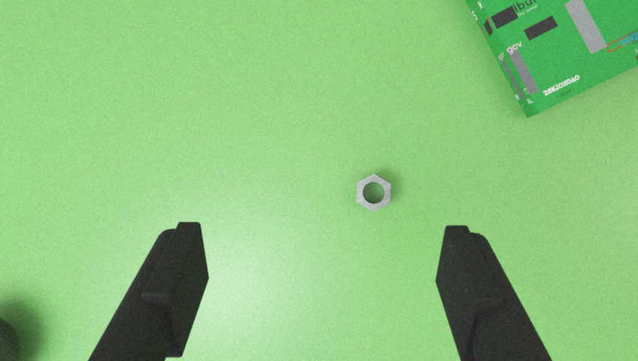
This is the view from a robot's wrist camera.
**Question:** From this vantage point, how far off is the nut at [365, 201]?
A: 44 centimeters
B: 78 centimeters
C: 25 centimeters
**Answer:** C

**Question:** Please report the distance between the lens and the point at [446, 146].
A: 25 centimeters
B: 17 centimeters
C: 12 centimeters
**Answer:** A

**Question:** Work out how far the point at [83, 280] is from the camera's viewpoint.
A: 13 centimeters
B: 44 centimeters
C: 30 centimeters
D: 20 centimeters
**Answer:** C

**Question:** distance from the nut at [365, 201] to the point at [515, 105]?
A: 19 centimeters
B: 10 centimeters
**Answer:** B

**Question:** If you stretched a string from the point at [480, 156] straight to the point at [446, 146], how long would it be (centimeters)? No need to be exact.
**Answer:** 2 centimeters

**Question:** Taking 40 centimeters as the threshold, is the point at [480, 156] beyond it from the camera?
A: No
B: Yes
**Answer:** A

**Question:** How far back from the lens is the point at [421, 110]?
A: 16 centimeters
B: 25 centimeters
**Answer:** B

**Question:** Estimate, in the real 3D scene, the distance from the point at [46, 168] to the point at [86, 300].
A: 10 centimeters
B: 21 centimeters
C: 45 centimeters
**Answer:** A

